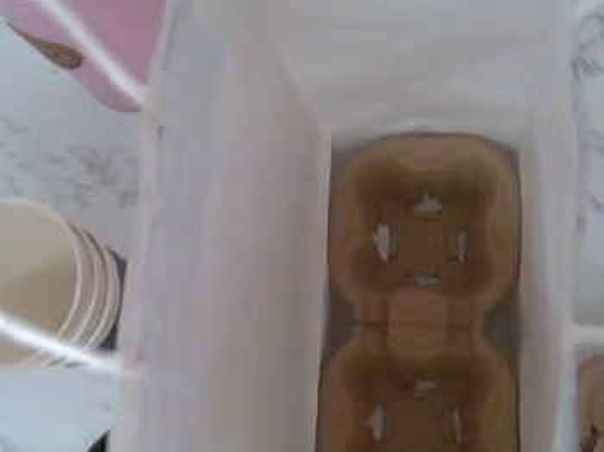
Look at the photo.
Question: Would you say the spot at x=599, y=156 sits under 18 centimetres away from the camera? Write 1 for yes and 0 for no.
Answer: 0

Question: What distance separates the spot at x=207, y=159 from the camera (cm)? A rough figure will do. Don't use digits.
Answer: twenty-three centimetres

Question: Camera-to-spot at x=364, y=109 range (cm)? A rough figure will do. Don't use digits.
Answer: thirty-eight centimetres

